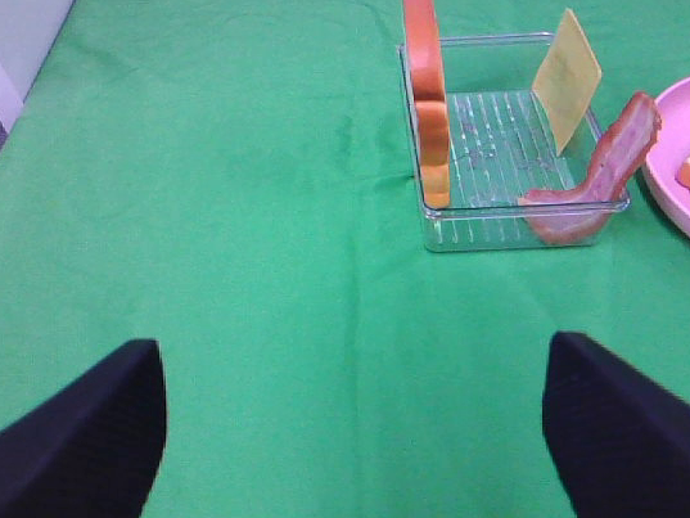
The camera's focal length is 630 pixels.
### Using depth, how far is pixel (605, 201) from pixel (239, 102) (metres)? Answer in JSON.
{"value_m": 0.312}

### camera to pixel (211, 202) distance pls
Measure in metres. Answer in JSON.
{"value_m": 0.479}

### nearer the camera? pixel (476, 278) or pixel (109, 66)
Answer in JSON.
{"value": "pixel (476, 278)"}

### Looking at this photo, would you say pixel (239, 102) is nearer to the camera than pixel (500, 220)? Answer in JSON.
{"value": false}

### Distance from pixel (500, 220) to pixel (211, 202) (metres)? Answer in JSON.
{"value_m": 0.213}

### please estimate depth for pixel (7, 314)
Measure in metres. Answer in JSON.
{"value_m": 0.426}

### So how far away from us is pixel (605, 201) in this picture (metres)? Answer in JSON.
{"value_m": 0.414}

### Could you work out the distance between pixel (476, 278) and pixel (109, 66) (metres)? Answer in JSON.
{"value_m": 0.392}

